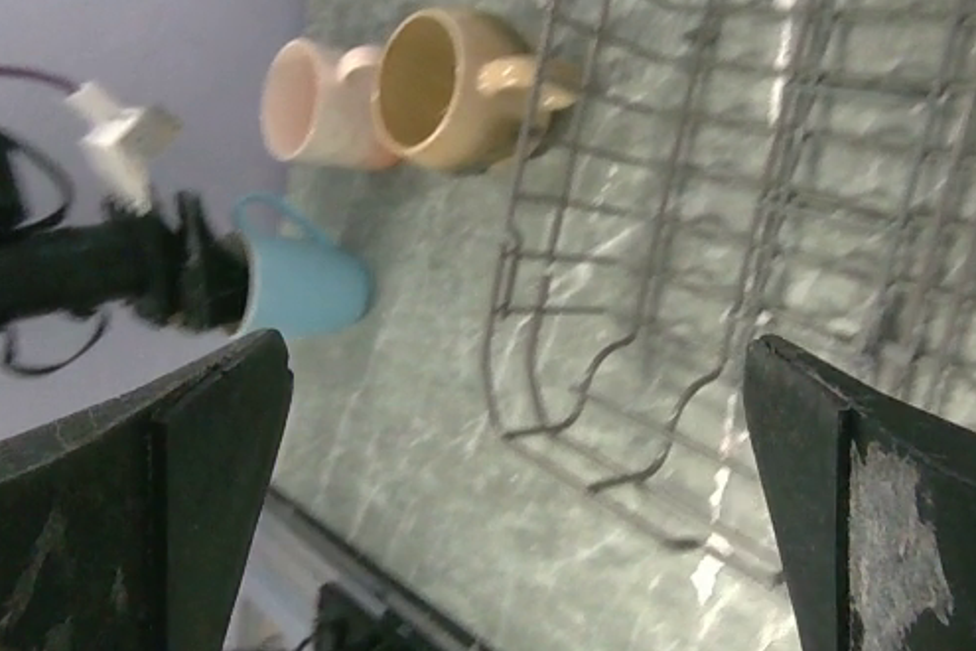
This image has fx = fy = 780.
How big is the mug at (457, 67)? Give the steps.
Physical size ≈ 9.3 cm
Edge pixels: (434, 169), (471, 11)
Size in pixels = sqrt((471 - 434)^2 + (169 - 11)^2) = 162 px
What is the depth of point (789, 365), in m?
0.127
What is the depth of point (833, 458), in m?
0.108
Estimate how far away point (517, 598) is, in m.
0.500
